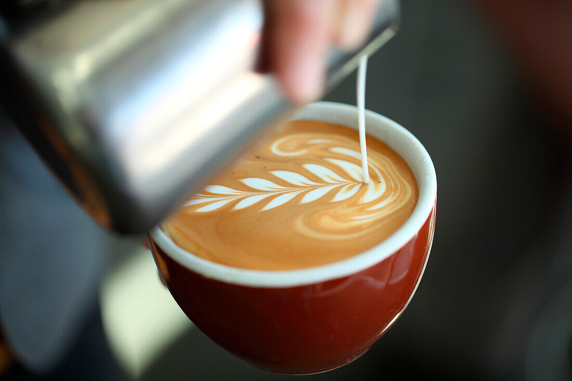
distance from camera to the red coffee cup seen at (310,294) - 0.243 m
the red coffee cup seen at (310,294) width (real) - 0.095 m
